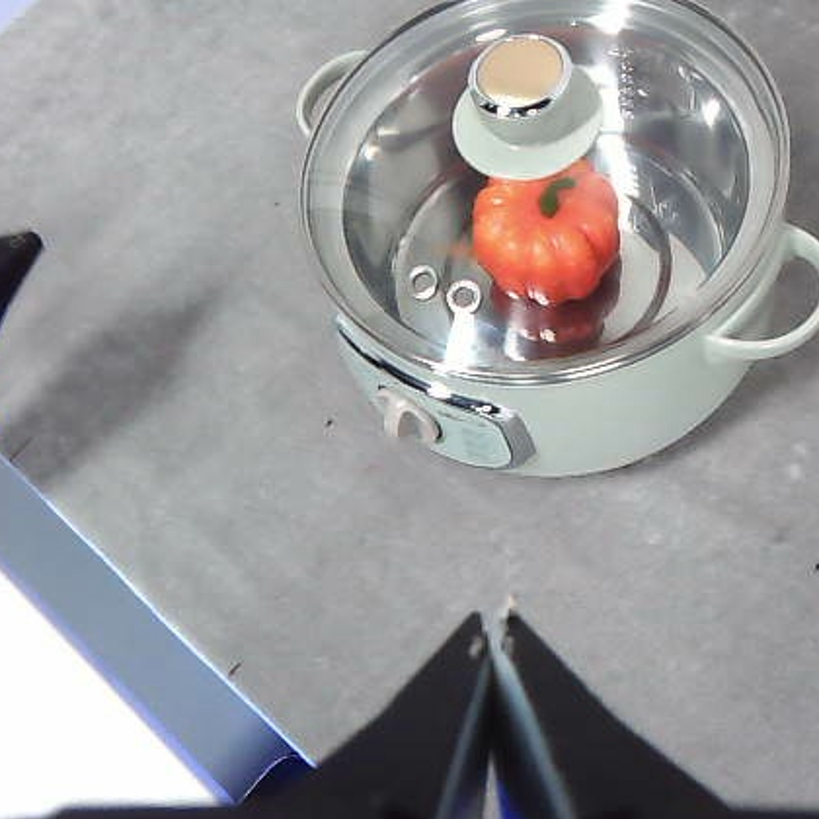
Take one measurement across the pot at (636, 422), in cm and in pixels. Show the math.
Actual size ≈ 22.6 cm
Edge pixels: (330, 299), (788, 152)
Apparent size = √((788 - 330)² + (299 - 152)²) = 481 px
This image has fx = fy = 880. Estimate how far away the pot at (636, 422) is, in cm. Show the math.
Depth = focal length · actual size / apparent size = 880 · 22.6 / 481 = 41.3 cm
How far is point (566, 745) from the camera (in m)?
0.089
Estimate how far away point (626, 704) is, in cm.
46.5
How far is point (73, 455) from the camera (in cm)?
57.2
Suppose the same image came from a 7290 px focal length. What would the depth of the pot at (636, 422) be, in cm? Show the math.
Depth = focal length · actual size / apparent size = 7290 · 22.6 / 481 = 342.5 cm
